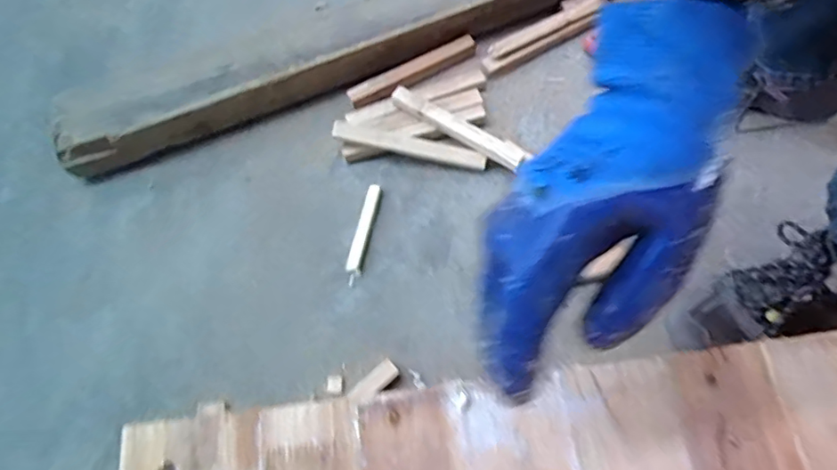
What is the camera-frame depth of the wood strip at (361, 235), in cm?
64.3
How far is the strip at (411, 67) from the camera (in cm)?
71.6
